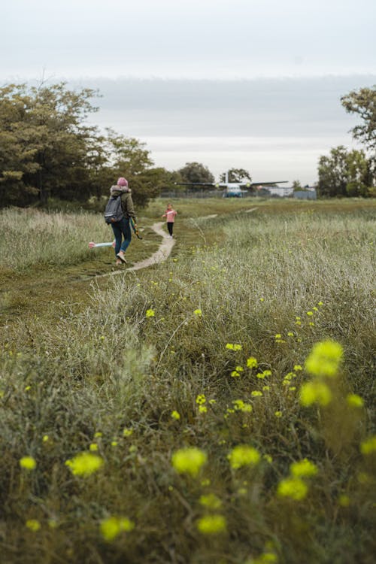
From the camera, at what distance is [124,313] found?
17.7 feet

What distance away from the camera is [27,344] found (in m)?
4.94

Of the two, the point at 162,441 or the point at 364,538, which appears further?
the point at 162,441

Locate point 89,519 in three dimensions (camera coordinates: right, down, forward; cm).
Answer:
(-47, 114, 220)

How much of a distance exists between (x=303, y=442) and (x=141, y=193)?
30151 mm

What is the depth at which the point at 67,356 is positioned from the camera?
14.3ft

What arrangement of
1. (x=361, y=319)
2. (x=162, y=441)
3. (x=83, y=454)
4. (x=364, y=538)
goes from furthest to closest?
(x=361, y=319)
(x=162, y=441)
(x=83, y=454)
(x=364, y=538)

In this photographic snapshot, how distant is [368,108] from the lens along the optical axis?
98.8ft

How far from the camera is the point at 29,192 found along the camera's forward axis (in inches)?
1105

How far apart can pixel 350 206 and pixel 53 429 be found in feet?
128

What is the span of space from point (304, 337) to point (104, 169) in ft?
92.7

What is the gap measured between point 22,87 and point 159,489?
97.0 ft

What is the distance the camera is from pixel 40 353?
4324 millimetres

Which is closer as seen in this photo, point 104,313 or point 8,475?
point 8,475

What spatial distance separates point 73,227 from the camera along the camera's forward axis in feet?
48.8

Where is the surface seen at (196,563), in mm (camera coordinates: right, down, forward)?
(36, 1157, 1885)

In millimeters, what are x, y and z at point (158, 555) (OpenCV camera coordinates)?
(-136, 1256, 2107)

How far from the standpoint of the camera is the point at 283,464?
2750 mm

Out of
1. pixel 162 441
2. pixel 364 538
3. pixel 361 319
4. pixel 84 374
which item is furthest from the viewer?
pixel 361 319

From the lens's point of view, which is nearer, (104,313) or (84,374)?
(84,374)

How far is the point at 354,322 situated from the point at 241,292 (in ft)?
5.51

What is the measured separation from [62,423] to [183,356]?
58.3 inches

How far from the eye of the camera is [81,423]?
2982mm
